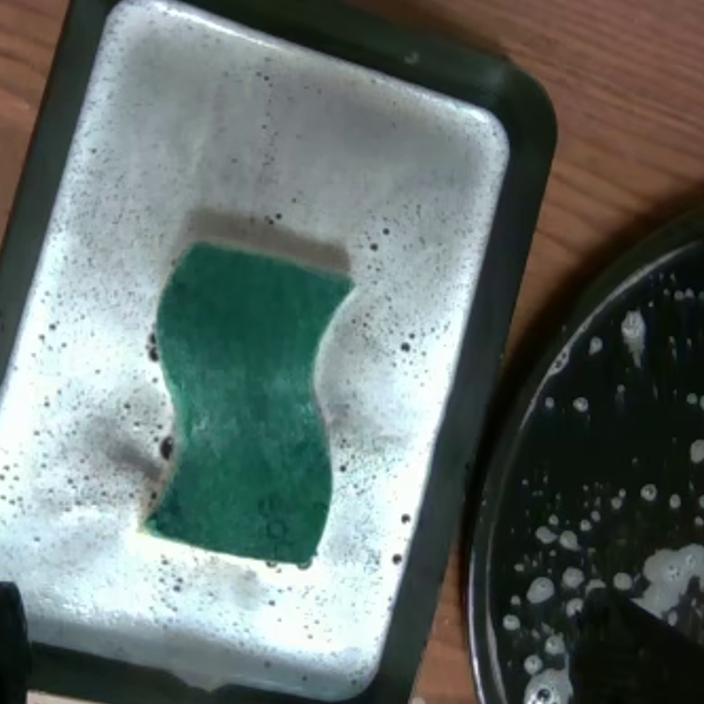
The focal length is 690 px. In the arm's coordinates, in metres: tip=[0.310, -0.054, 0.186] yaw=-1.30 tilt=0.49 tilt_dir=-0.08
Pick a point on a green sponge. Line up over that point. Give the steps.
Green sponge: pixel (244, 400)
Spot straight below the gripper: (218, 472)
Gap right in the image: about 0.009 m
Gap up in the image: about 0.026 m
Image right, in the arm's axes = (cos(yaw), sin(yaw)) = (cos(-1.30), sin(-1.30)) = (0.267, -0.964)
Image up, in the arm's axes = (-sin(yaw), cos(yaw)) = (0.964, 0.267)
Move = gap right * image right + gap up * image up = 0.009 * (0.267, -0.964) + 0.026 * (0.964, 0.267) = (0.027, -0.002) m
Goal = tip + move = (0.310, -0.054) + (0.027, -0.002) = (0.337, -0.056) m
Length of the move = sqrt(0.027^2 + (-0.002)^2) = 0.027 m
Lined up before the move (within 0.02 m)? 0.027 >= 0.02, so no
